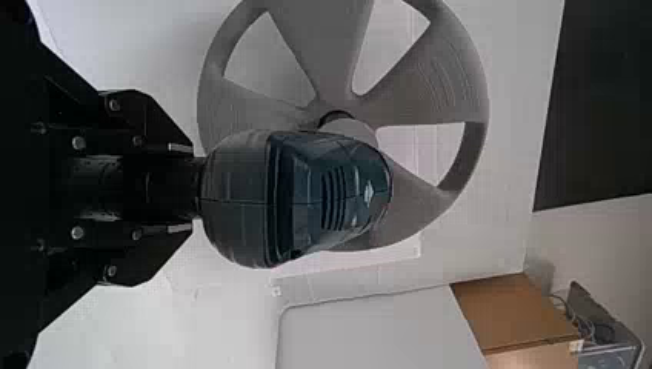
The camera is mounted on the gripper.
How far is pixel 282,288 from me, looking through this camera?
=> 1.247 meters
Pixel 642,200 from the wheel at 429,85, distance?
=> 1.509 meters
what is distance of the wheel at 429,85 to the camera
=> 0.294 meters
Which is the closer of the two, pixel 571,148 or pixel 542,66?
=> Pixel 542,66
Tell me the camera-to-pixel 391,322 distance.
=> 1.205 meters
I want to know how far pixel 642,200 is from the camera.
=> 1.277 meters
